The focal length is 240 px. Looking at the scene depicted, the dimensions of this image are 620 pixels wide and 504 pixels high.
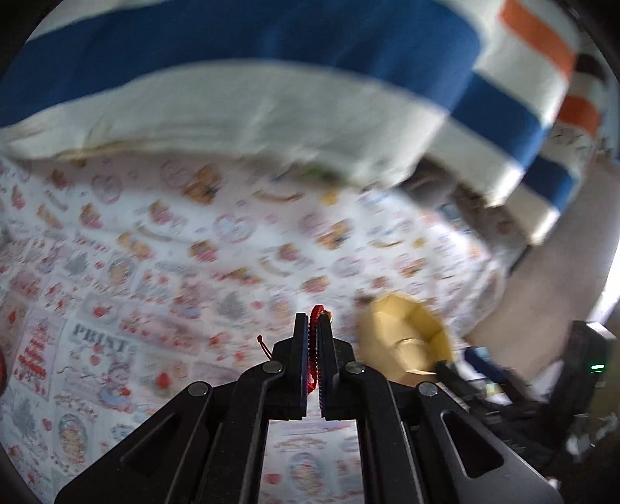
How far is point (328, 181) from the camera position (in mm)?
190

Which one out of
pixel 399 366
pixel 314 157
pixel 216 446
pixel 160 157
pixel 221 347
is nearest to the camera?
pixel 216 446

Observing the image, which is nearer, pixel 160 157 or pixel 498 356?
pixel 160 157

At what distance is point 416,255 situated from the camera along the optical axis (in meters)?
0.277

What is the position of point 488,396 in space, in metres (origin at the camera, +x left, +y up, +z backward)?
(-0.122, -0.093, -0.107)

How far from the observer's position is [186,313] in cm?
18.7

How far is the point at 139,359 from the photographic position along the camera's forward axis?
134 millimetres

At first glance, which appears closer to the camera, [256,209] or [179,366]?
[179,366]

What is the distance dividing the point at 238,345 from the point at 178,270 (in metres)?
0.097

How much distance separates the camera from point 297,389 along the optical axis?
70 mm

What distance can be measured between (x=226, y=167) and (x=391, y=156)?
0.125 metres

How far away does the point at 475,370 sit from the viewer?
0.612 ft

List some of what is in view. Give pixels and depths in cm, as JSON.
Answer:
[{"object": "box", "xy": [403, 345], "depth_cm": 27.2}]

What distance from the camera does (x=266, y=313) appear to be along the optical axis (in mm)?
231

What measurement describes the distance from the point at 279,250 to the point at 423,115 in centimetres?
18.0

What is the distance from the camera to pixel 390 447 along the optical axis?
4.3 centimetres

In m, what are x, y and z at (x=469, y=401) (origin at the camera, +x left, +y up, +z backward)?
(-0.109, -0.097, -0.113)

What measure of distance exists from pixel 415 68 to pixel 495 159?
14.5 cm
